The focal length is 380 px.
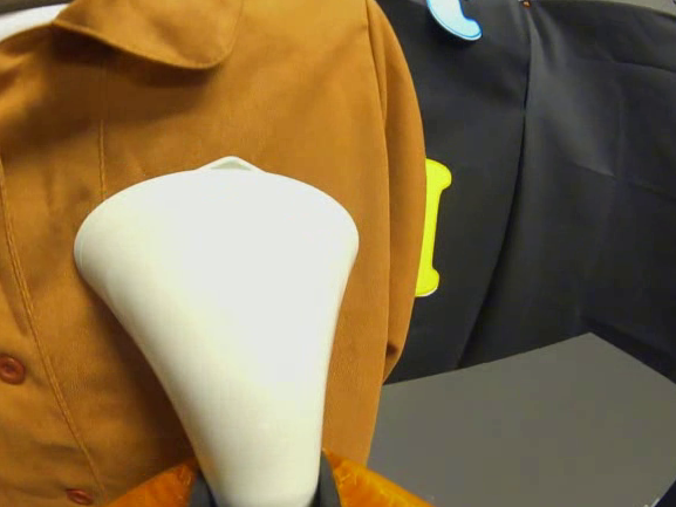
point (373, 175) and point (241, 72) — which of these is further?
point (373, 175)

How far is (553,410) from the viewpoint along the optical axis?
343mm

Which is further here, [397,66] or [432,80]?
[432,80]

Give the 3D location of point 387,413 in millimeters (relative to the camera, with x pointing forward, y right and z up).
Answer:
(332, 52, -170)

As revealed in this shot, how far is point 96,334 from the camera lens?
116 millimetres

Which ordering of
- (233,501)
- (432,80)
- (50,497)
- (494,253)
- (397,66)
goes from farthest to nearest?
1. (494,253)
2. (432,80)
3. (397,66)
4. (50,497)
5. (233,501)

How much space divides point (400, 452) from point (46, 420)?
0.879 feet

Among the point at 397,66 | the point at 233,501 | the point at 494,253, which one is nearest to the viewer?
the point at 233,501

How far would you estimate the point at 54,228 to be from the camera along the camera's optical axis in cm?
10.5

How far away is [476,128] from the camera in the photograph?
2.748ft

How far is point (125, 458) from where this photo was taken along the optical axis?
126 millimetres

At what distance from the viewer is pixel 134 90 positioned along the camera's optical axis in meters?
0.111

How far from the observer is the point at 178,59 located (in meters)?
0.111

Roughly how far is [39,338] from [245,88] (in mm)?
134

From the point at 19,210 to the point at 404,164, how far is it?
175mm

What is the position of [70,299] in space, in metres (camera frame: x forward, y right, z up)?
(0.111, -0.094, -0.017)

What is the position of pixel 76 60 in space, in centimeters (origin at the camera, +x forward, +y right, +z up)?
(9.5, -8.5, 8.3)

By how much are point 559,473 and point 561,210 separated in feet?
2.768

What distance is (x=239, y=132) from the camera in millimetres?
135

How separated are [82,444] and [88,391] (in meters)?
0.033

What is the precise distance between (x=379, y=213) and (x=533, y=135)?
100.6 centimetres

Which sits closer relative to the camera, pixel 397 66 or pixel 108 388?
pixel 108 388

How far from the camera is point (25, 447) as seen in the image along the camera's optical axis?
104 millimetres
